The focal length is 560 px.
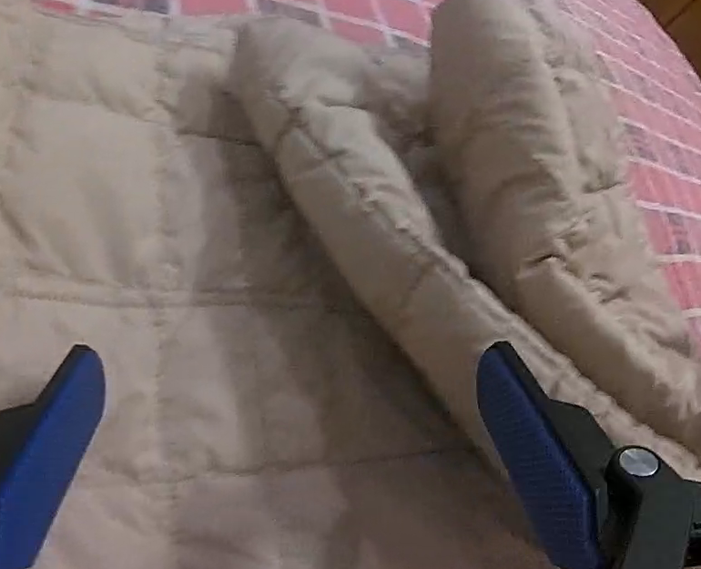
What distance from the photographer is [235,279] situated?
6.72 inches

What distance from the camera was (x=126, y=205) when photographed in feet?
0.514

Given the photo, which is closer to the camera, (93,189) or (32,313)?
(32,313)

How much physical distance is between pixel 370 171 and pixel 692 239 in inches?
16.85

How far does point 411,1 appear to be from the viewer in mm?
365

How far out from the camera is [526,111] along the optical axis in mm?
161

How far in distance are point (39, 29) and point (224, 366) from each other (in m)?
0.130

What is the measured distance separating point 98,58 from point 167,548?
0.159 metres

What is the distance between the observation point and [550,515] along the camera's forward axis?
0.084 m

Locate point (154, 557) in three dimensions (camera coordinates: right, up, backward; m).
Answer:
(-0.048, -0.074, -0.127)

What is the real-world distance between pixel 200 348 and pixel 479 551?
109 millimetres

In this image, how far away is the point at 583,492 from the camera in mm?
77

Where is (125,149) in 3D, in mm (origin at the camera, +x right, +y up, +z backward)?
(-71, 42, -162)

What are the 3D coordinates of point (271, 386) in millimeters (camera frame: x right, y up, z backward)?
(-23, -31, -164)

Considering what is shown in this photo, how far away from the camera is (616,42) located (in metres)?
0.589

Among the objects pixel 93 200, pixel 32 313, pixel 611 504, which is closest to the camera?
pixel 611 504

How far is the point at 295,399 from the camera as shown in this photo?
0.165 metres

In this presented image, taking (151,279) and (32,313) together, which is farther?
(151,279)

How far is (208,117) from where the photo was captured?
18.5cm

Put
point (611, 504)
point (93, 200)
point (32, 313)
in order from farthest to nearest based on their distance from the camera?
point (93, 200)
point (32, 313)
point (611, 504)

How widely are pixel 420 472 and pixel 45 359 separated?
11.4cm

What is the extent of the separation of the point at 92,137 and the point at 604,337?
0.163 meters

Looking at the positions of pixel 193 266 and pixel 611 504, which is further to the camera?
pixel 193 266
